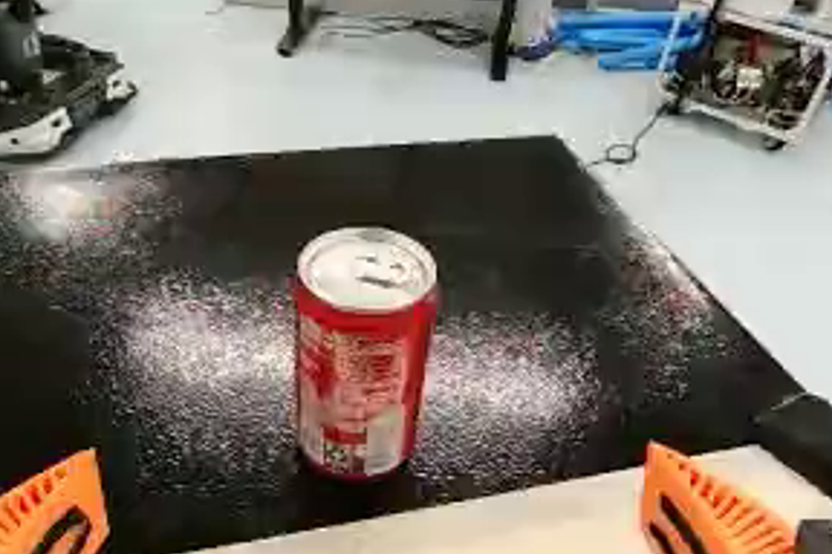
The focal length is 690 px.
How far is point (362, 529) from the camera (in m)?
0.298
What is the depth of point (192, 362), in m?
0.368
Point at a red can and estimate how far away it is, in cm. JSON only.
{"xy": [362, 373], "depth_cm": 26.9}
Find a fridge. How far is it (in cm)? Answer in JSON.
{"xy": [99, 301], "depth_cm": 40.0}
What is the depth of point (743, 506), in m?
0.150
